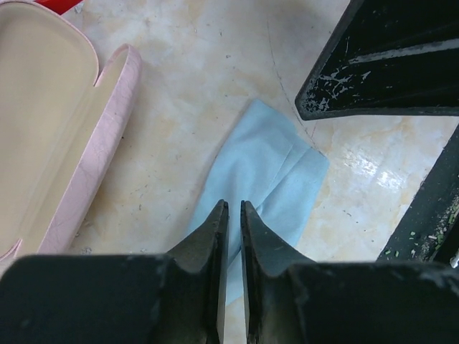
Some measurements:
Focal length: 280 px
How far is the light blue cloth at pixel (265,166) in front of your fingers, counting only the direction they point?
roughly 3.9 centimeters

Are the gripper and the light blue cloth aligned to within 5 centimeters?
yep

